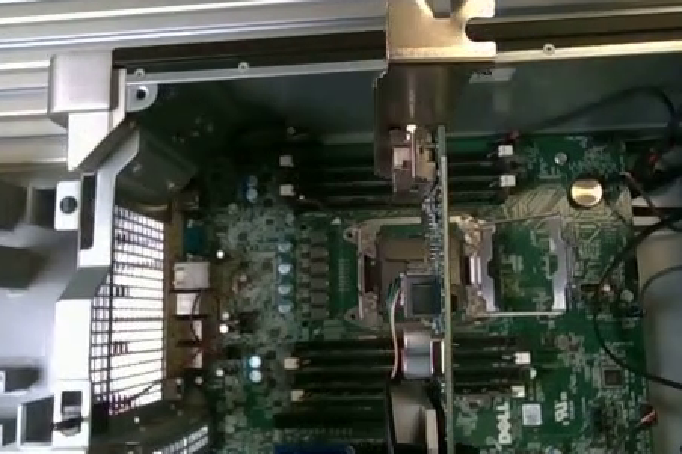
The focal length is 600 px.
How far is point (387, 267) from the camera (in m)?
0.403
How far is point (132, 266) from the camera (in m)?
0.335
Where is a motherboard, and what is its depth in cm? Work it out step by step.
Position in the image: (317, 260)
Edge pixels: (177, 337), (642, 337)
Span in pixels = 642 - 177 = 465 px
Actual span ~ 30.5 cm
Distance from the camera = focal length * actual span / span in pixels = 600 * 30.5 / 465 = 39.4 cm
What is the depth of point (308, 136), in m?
0.404
